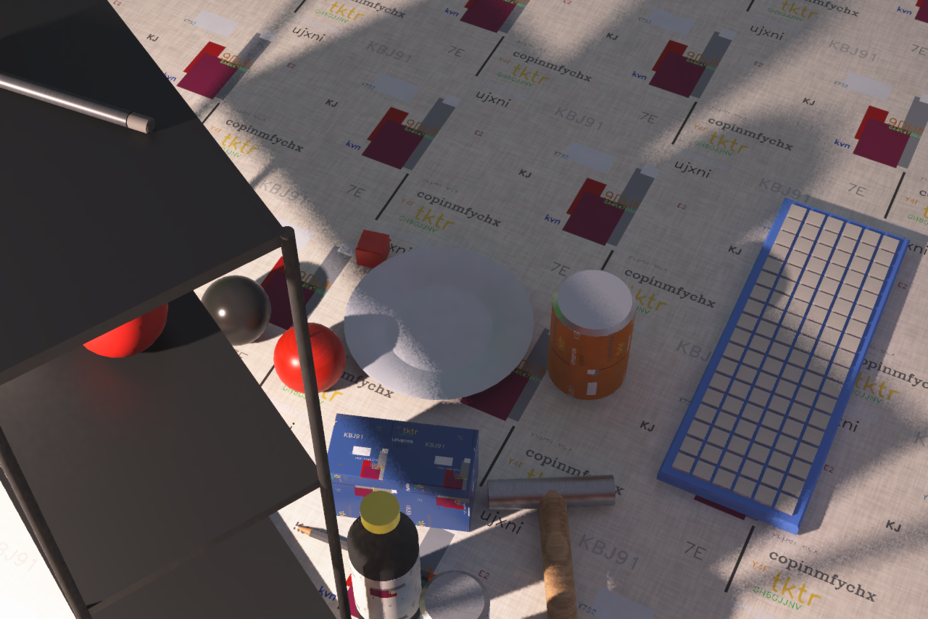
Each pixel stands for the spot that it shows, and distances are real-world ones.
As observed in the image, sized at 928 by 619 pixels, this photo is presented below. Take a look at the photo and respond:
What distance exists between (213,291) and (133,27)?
0.453 m

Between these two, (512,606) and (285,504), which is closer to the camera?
(285,504)

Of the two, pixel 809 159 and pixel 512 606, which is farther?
pixel 809 159

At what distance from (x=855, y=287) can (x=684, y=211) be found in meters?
0.190

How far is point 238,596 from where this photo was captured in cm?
123.2

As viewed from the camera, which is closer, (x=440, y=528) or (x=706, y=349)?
(x=440, y=528)

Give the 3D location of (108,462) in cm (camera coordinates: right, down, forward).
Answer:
(-24.4, 10.5, 100.9)

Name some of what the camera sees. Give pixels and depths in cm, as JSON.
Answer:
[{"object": "hammer", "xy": [554, 525], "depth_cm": 125.4}, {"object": "can", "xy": [591, 333], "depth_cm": 127.4}]

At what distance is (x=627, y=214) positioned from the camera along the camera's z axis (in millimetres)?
1495

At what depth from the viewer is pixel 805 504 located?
1.279 meters

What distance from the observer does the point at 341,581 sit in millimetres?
1120

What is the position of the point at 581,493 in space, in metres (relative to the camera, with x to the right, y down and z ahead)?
(0.102, 0.160, 1.274)

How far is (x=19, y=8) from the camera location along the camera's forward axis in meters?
0.900

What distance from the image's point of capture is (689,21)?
5.471 feet

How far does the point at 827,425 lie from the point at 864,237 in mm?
228

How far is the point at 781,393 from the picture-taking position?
1.345 m

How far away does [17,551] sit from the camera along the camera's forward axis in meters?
1.268

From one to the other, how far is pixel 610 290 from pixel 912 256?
0.358 metres
